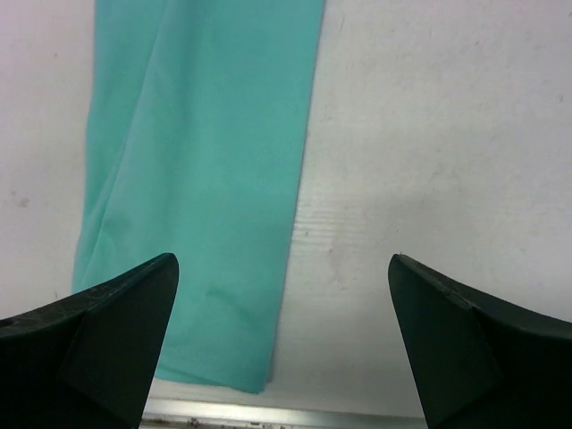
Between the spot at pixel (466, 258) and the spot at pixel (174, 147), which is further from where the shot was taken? My answer is the spot at pixel (174, 147).
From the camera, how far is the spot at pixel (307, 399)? About 23.4cm from the camera.
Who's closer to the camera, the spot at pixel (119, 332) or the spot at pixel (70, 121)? Going with the spot at pixel (119, 332).
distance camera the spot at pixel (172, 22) That's 29.4cm.
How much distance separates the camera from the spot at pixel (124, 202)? 27.2cm or so.
